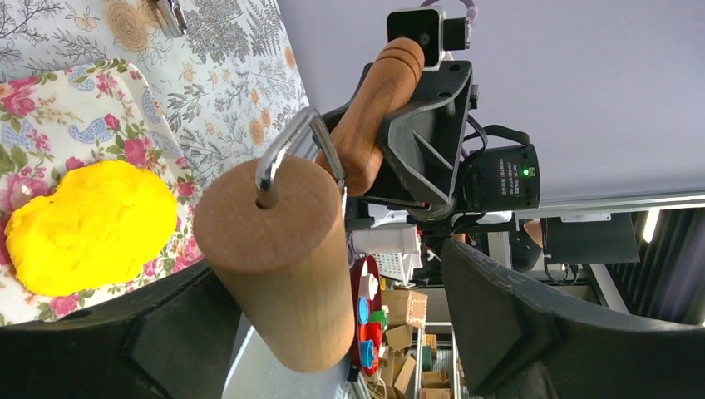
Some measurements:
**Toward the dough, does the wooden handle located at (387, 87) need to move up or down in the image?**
down

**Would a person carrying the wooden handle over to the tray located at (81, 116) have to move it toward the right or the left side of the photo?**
left

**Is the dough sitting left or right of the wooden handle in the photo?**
left

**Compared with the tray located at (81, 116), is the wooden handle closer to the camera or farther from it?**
closer

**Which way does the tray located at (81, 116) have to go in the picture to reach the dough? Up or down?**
down

